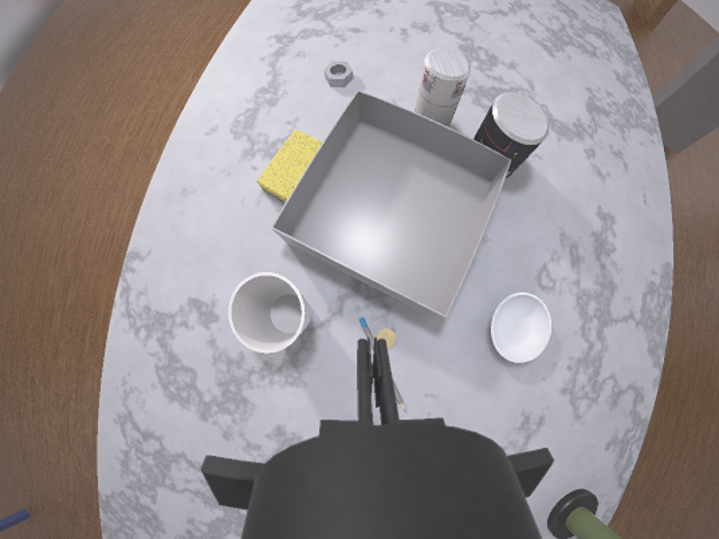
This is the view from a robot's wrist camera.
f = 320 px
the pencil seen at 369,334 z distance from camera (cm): 38
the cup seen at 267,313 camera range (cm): 38
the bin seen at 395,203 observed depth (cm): 41
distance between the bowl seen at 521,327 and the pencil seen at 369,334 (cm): 20
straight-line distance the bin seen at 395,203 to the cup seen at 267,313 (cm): 21
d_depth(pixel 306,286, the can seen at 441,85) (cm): 9
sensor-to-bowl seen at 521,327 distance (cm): 38
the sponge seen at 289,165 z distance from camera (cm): 39
